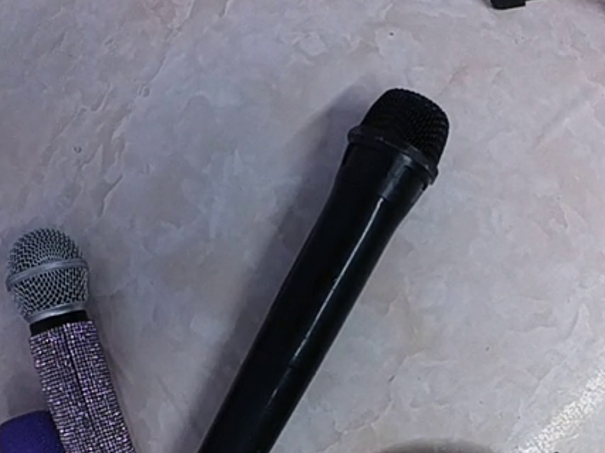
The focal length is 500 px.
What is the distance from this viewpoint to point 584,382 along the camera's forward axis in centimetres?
24.7

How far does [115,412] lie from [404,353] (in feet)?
0.536

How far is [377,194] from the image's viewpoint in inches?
9.26

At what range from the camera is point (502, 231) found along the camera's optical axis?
266 mm

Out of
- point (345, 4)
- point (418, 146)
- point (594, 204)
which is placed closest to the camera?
point (418, 146)

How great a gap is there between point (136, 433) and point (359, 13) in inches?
11.50

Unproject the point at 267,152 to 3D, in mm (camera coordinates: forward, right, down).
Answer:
(288, -21, -43)

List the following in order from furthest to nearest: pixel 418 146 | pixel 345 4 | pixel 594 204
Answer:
1. pixel 345 4
2. pixel 594 204
3. pixel 418 146

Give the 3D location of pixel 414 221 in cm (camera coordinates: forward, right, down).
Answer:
(27.3, 6.2, -0.3)

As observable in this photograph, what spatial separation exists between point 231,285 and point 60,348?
10.3cm

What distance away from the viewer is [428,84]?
28.4 centimetres

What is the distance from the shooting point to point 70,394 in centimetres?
23.9

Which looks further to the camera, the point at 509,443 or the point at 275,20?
the point at 275,20

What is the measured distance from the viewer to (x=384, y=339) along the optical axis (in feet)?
0.867

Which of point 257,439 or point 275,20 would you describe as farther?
point 275,20

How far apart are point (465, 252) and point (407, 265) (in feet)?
0.110

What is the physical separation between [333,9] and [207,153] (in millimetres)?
122

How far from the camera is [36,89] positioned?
1.035ft

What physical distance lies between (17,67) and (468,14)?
319 millimetres

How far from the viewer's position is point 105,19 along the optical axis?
31.8cm

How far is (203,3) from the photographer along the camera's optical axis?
310 mm

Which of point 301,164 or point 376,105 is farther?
point 301,164

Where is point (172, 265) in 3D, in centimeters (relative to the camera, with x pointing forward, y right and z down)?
(28.4, -7.6, 2.2)
